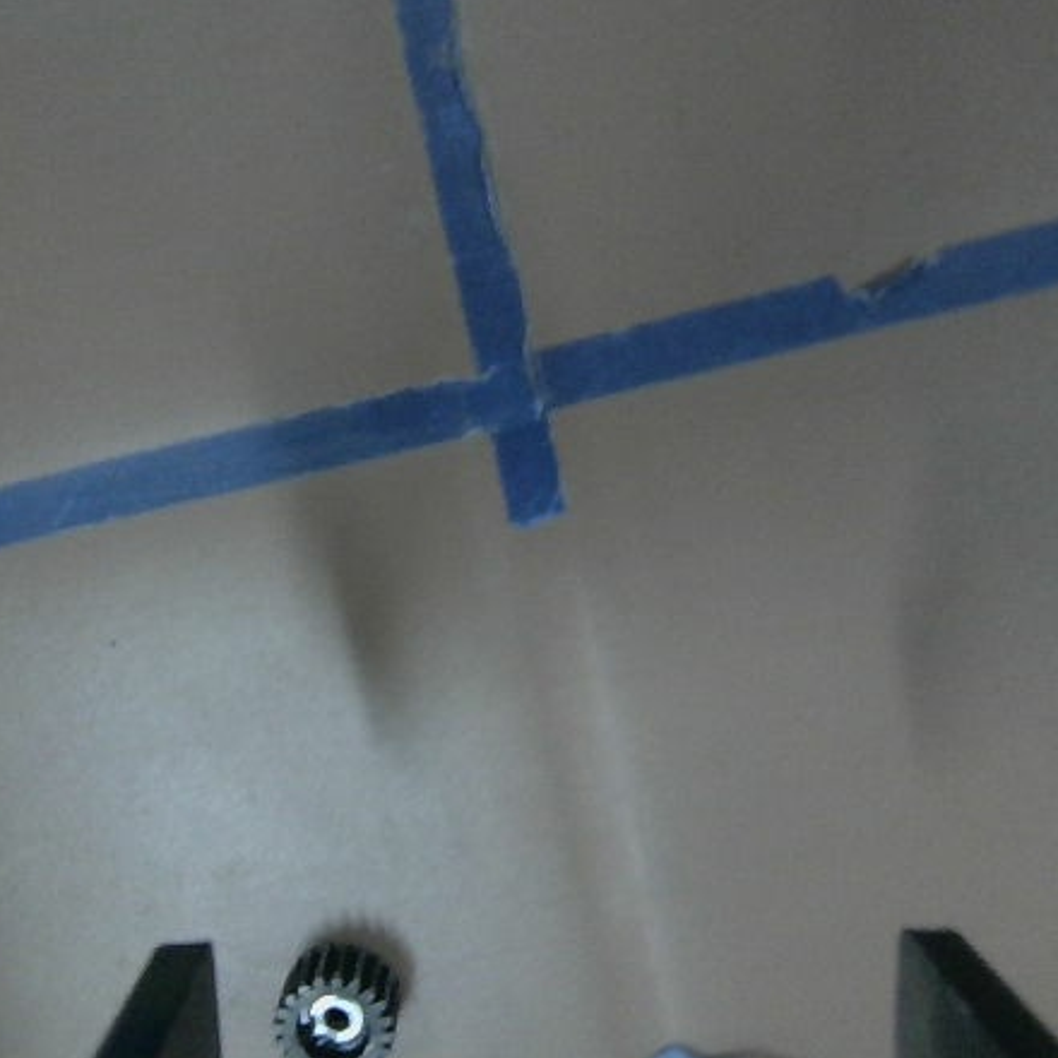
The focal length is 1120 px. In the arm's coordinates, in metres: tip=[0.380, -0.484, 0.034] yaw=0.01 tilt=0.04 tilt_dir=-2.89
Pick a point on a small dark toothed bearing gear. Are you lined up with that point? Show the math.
Small dark toothed bearing gear: at (335, 1015)
Spot straight below the gripper: (541, 853)
Error right in the picture ≈ -0.037 m
Error up in the picture ≈ -0.030 m
Picture right, in the arm's axes = (cos(yaw), sin(yaw)) = (cos(0.01), sin(0.01)) = (1.000, 0.010)
Picture up, in the arm's axes = (-sin(yaw), cos(yaw)) = (-0.010, 1.000)
Move = error right * picture right + error up * picture up = -0.037 * (1.000, 0.010) + (-0.030) * (-0.010, 1.000) = (-0.037, -0.030) m
Target = tip + move = (0.380, -0.484) + (-0.037, -0.030) = (0.343, -0.514) m
Distance to move = sqrt((-0.037)^2 + (-0.030)^2) = 0.048 m
Lined up (within 0.02 m)? 0.048 >= 0.02, so no
